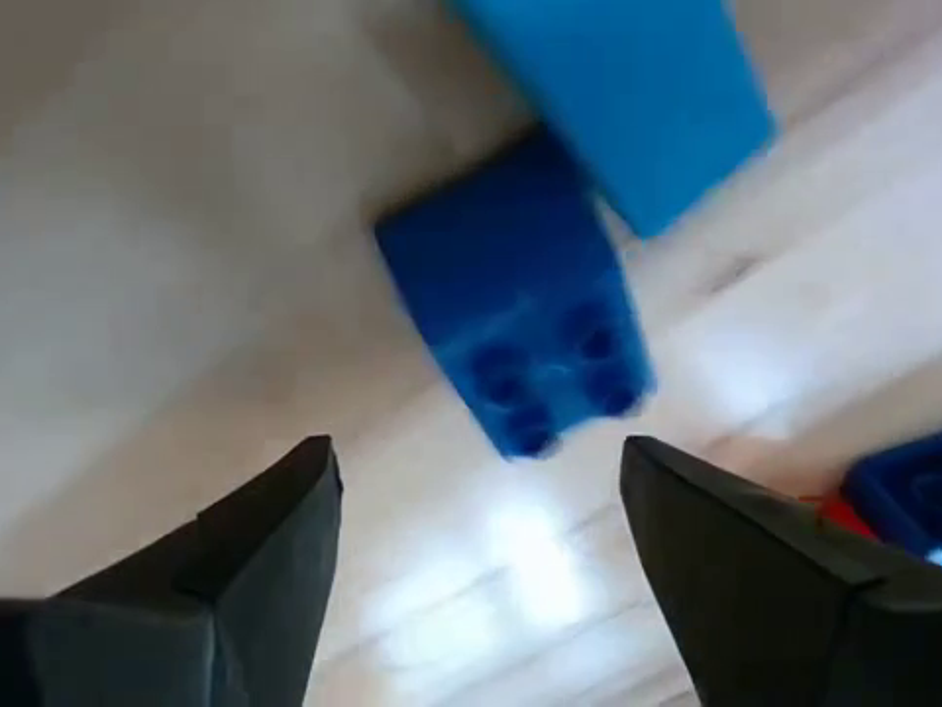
Which direction, left or right, aligns the end effector with the light blue block at pixel (619, 89)?
(A) left
(B) right
B

Tell me the gap between the fingertips and the dark blue block at pixel (530, 323). Report lengths in metres.
0.03 m.

